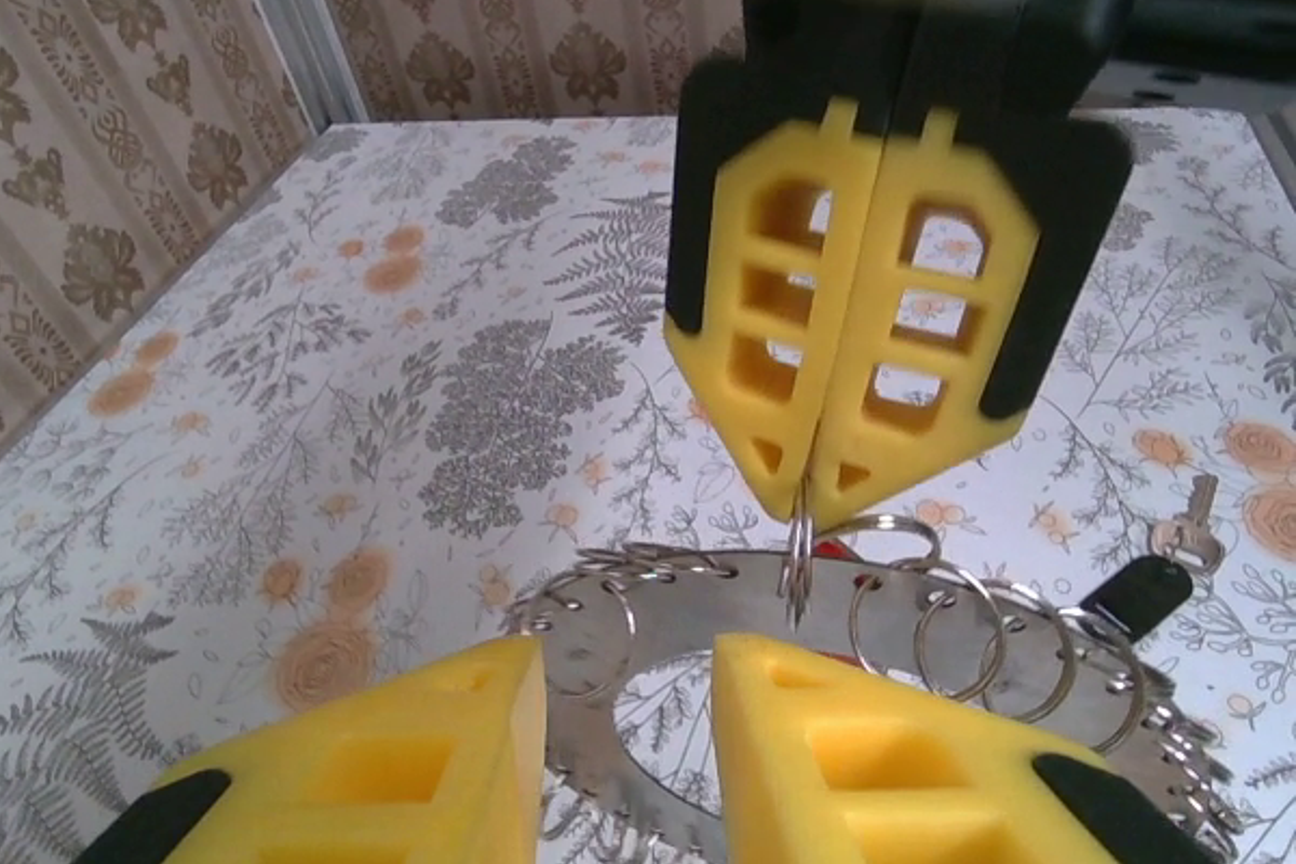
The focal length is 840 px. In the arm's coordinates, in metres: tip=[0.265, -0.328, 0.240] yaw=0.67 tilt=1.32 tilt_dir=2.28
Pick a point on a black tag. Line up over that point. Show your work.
Black tag: at (1139, 599)
Where the gripper would land: below the picture
Error right in the picture: about 0.160 m
Error up in the picture: about 0.133 m
Picture right, in the arm's axes = (cos(yaw), sin(yaw)) = (cos(0.67), sin(0.67)) = (0.784, 0.621)
Picture up, in the arm's axes = (-sin(yaw), cos(yaw)) = (-0.621, 0.784)
Move = error right * picture right + error up * picture up = 0.160 * (0.784, 0.621) + 0.133 * (-0.621, 0.784) = (0.043, 0.204) m
New position = tip + move = (0.265, -0.328) + (0.043, 0.204) = (0.308, -0.124) m
Length of the move = sqrt(0.043^2 + 0.204^2) = 0.208 m
Already lined up (within 0.02 m)? 0.208 >= 0.02, so no
